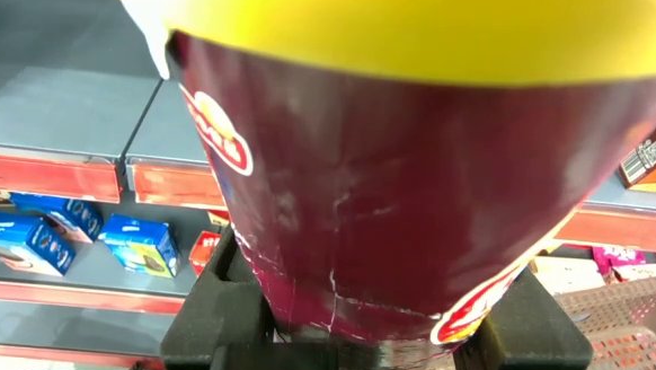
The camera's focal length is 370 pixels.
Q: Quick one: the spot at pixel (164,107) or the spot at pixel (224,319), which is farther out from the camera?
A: the spot at pixel (164,107)
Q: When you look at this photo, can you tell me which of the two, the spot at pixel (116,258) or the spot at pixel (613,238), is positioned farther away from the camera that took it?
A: the spot at pixel (116,258)
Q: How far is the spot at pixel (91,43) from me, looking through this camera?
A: 0.467 meters
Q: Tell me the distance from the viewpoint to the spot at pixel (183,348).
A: 0.070 meters
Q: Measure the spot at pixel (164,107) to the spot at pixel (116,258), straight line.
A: 0.421 meters
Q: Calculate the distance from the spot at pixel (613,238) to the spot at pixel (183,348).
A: 0.459 meters
